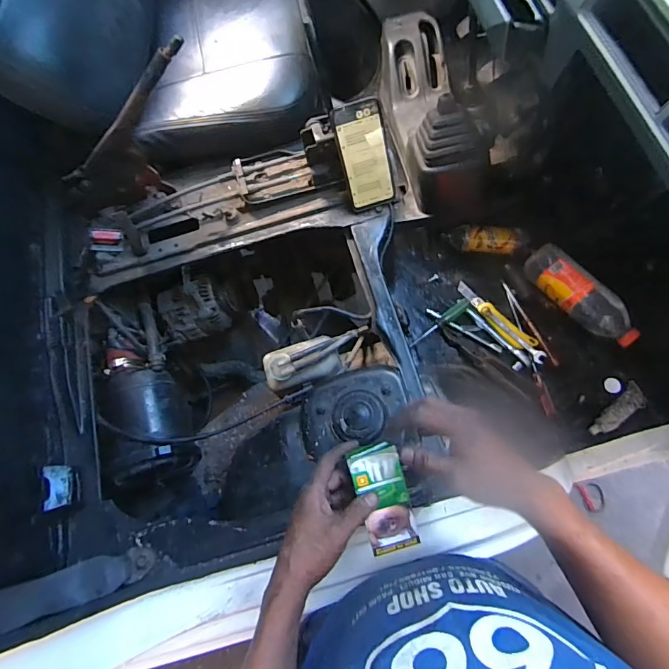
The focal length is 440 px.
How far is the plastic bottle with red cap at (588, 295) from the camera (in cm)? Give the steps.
Opposite edges: (531, 254), (635, 341)
True size parallel to the image plane ≈ 27.2 cm
Size in pixels = sqrt((635 - 531)^2 + (341 - 254)^2) = 136 px
Distance from the camera = focal length * true size / size in pixels = 440 * 27.2 / 136 = 88.0 cm
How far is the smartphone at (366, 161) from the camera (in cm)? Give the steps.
Opposite edges: (352, 102), (378, 205)
True size parallel to the image plane ≈ 17.5 cm
Size in pixels = sqrt((378 - 352)^2 + (205 - 102)^2) = 106 px
Distance from the camera = focal length * true size / size in pixels = 440 * 17.5 / 106 = 72.6 cm
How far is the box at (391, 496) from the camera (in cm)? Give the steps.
Opposite edges: (368, 446), (399, 550)
True size parallel to the image plane ≈ 12.2 cm
Size in pixels = sqrt((399 - 368)^2 + (550 - 446)^2) = 109 px
Distance from the camera = focal length * true size / size in pixels = 440 * 12.2 / 109 = 49.2 cm
